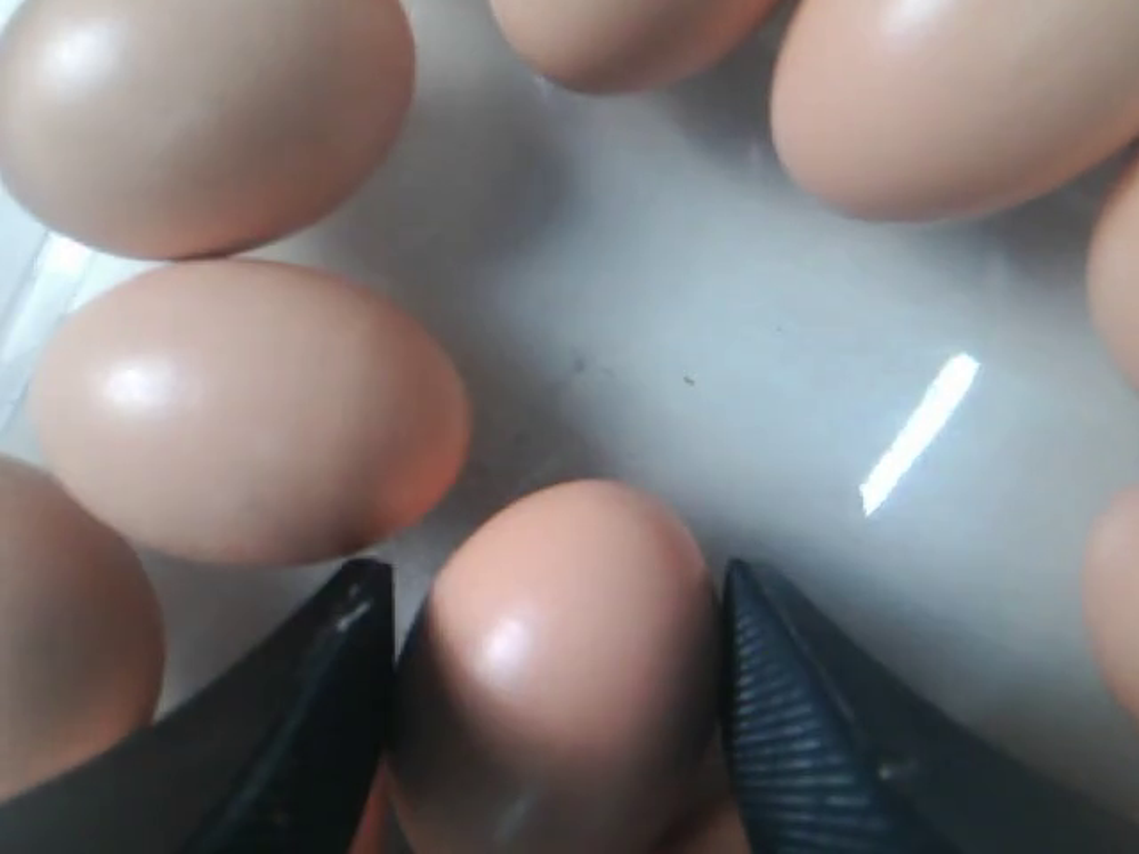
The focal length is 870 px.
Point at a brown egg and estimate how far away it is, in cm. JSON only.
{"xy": [556, 676], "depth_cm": 10.0}
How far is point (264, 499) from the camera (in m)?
0.099
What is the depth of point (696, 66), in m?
0.116
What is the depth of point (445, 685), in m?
0.103
